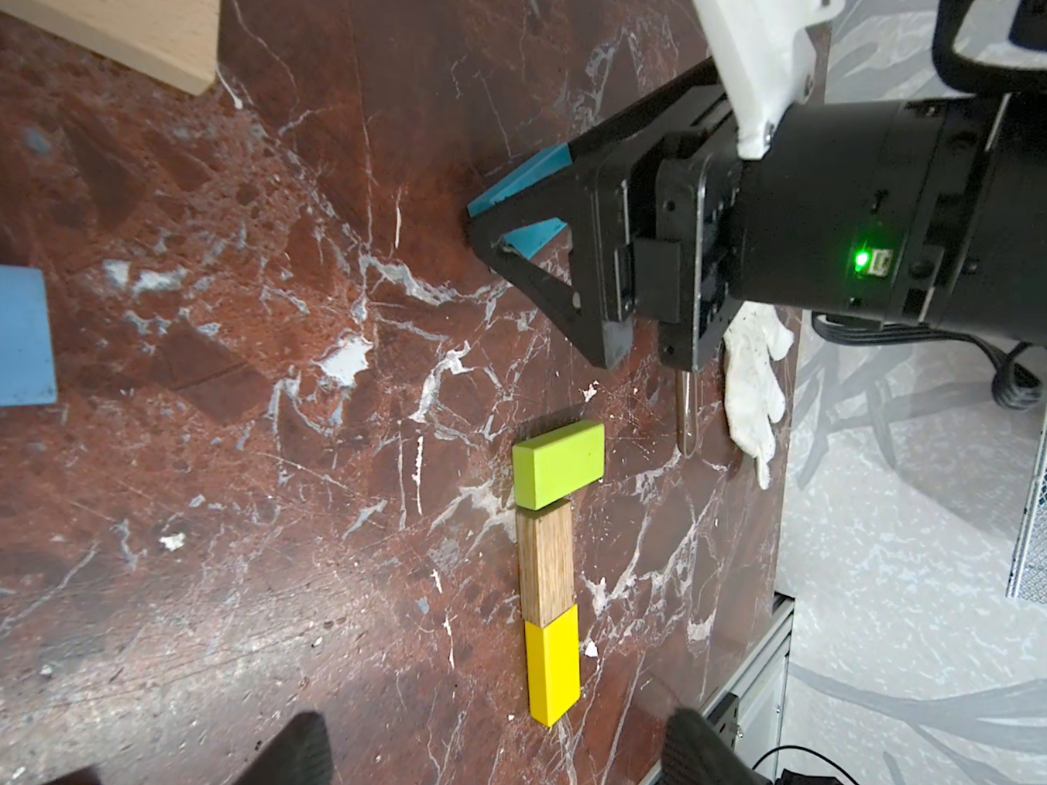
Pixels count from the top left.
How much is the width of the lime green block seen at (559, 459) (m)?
About 0.03 m.
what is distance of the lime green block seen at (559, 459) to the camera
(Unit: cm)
The camera is 27 cm from the lime green block seen at (559, 459).
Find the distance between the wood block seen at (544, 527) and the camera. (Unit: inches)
Close to 10 in.
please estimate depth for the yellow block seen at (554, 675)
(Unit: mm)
The depth is 290 mm.
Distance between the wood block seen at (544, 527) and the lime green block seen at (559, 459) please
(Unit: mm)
approx 33 mm
